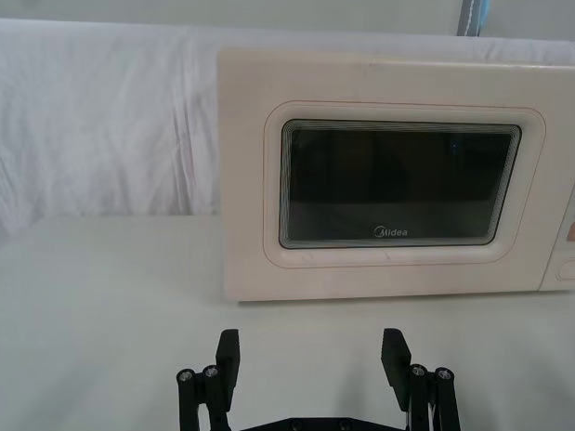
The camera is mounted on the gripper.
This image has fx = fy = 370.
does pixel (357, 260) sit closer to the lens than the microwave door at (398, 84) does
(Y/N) N.
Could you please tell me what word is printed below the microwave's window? The brand name "Midea".
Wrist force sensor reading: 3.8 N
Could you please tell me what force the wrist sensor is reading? 3.8 N.
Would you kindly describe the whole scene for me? A microwave with its door closed sits on a pale surface, with a light cloth hanging behind it. Two gripper fingers reach in from the bottom of the view, with nothing held between them.
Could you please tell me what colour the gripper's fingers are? The gripper's fingers are black.
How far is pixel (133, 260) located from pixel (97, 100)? 0.30 m
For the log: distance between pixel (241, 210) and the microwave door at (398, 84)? Estimated: 0.17 m.
